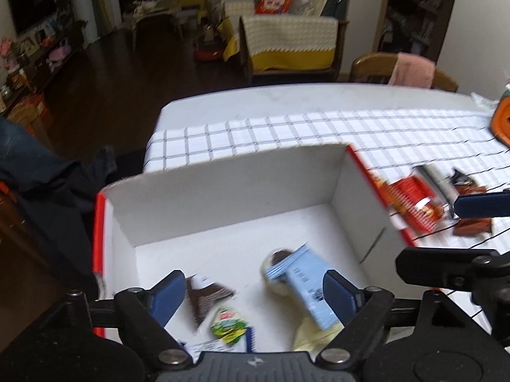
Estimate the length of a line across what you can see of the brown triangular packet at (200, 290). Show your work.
Real span ≈ 3.6 cm
Opposite edges: (188, 277), (213, 305)
Apparent span = sqrt((213 - 188)^2 + (305 - 277)^2) = 38 px
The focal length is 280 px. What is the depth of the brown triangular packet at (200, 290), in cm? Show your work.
Depth = focal length * real span / apparent span = 280 * 3.6 / 38 = 26.5 cm
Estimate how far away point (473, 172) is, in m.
0.43
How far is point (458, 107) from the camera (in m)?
0.59
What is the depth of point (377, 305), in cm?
8.4
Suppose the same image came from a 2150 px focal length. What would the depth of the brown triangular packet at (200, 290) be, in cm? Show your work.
Depth = focal length * real span / apparent span = 2150 * 3.6 / 38 = 203.7 cm
